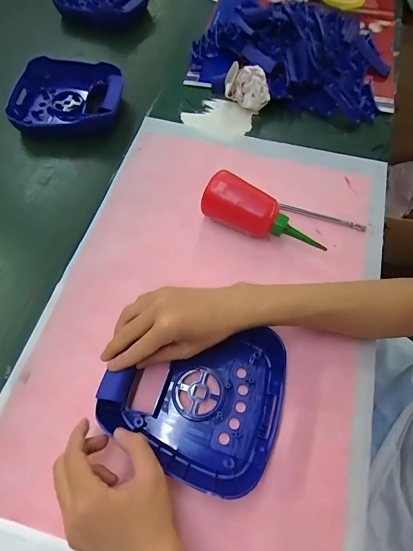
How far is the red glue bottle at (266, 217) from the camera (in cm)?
46.5
